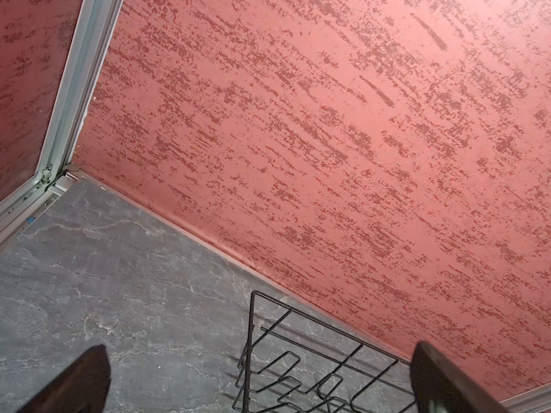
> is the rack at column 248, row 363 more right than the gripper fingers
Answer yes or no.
No
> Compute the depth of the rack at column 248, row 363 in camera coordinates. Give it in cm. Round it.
35
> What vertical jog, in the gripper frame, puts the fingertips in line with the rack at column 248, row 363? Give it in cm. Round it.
down: 24
